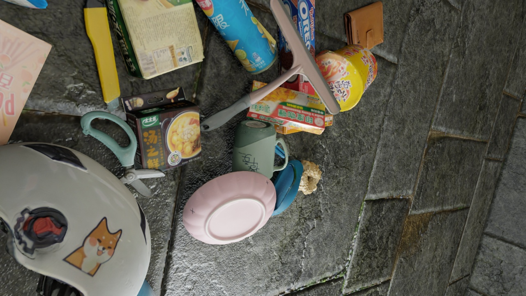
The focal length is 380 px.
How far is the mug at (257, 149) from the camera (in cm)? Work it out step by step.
Endpoints: (267, 122), (267, 178)
Physical span: about 11.1 cm
Span in the image = 178 - 122 = 56 px
Depth = focal length * physical span / span in the image = 380 * 11.1 / 56 = 75.3 cm
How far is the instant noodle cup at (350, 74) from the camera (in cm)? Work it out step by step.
Endpoints: (323, 50), (352, 108)
Physical span: about 14.8 cm
Span in the image = sqrt((352 - 323)^2 + (108 - 50)^2) = 65 px
Depth = focal length * physical span / span in the image = 380 * 14.8 / 65 = 86.5 cm
